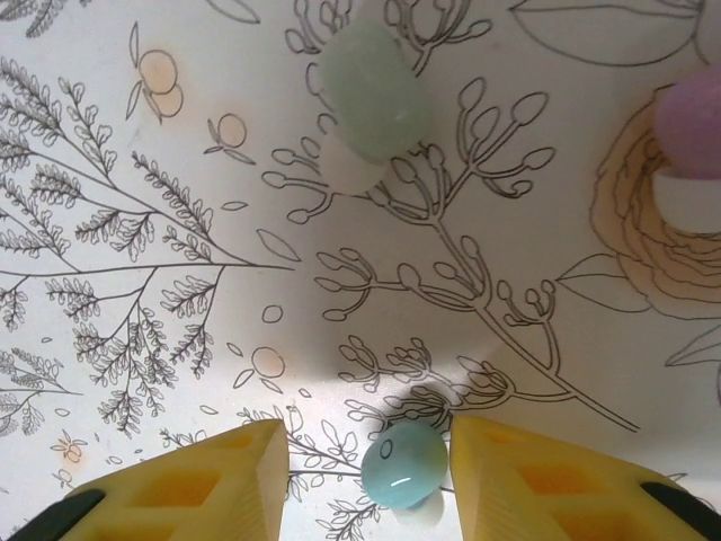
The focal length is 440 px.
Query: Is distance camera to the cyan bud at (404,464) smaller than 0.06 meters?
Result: no
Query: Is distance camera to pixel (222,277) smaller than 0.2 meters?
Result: yes
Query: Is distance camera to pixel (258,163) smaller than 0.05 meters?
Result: no
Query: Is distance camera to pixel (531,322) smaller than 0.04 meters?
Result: no
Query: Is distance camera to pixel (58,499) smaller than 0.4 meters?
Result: yes
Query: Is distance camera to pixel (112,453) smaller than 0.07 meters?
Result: no
